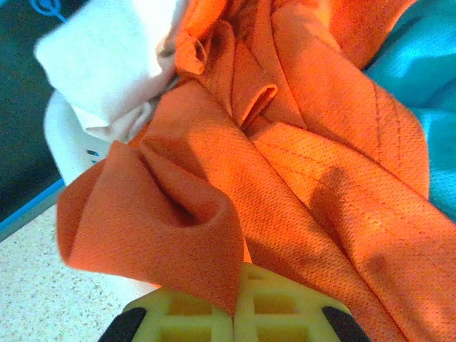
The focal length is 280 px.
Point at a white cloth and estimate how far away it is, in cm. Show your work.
Position in the image: (102, 58)
Opposite edges: (45, 70), (174, 70)
Apparent size = 174 - 45 = 129 px
Actual size ≈ 6.4 cm
Depth = focal length * actual size / apparent size = 280 * 6.4 / 129 = 13.9 cm
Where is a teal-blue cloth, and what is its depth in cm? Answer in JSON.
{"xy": [414, 65], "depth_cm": 11.9}
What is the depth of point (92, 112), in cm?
16.2
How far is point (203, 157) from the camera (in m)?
0.12
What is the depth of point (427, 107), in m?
0.12
